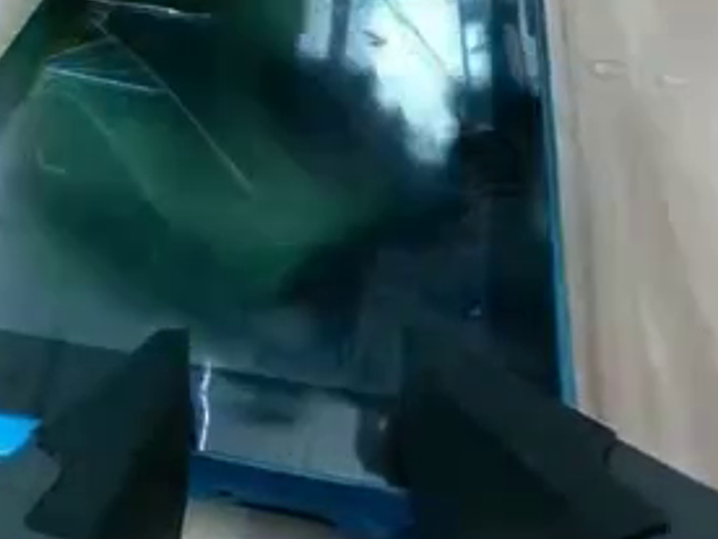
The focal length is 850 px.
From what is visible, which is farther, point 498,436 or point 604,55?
point 604,55

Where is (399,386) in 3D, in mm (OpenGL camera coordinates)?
(5, -17, -125)

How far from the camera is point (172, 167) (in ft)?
0.495

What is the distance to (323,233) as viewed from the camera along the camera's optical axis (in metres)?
0.144

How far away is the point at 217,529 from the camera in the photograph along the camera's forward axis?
120 millimetres

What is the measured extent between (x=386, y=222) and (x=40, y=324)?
6.0 cm

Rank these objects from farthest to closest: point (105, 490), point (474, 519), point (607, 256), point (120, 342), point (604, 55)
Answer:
1. point (604, 55)
2. point (607, 256)
3. point (120, 342)
4. point (474, 519)
5. point (105, 490)

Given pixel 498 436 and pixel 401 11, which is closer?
pixel 498 436

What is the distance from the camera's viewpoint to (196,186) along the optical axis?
149 mm

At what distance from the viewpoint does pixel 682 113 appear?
198 mm

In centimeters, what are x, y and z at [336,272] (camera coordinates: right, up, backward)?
(-0.4, 0.0, -13.8)

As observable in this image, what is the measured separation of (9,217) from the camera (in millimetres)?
137

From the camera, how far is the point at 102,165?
0.149 metres

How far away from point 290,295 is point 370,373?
19 mm

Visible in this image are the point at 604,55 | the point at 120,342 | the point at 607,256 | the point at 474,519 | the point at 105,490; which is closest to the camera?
the point at 105,490

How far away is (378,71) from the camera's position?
177 mm

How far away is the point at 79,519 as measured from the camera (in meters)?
0.059

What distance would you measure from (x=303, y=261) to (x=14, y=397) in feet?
0.165

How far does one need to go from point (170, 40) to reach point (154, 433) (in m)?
0.121

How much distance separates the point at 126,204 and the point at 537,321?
7.1 cm

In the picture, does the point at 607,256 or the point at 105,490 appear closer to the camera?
the point at 105,490

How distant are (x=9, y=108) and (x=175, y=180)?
0.040 metres

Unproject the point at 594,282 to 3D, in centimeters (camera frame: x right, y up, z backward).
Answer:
(4.1, -0.2, -16.1)
